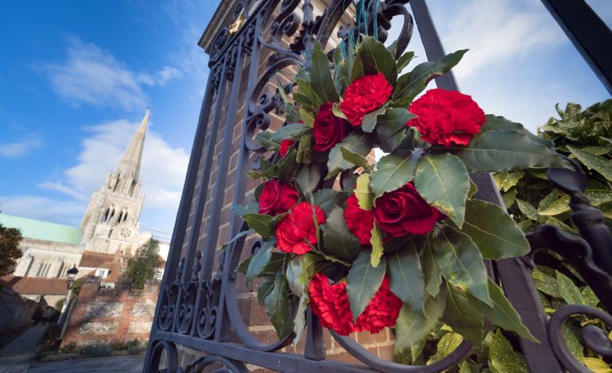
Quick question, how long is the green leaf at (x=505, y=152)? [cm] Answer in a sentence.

I make the green leaf at (x=505, y=152) about 12.2 centimetres.

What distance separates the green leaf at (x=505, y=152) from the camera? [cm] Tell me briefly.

Approximately 29.1 centimetres.

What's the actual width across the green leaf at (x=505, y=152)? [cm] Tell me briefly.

Approximately 3.6 centimetres.

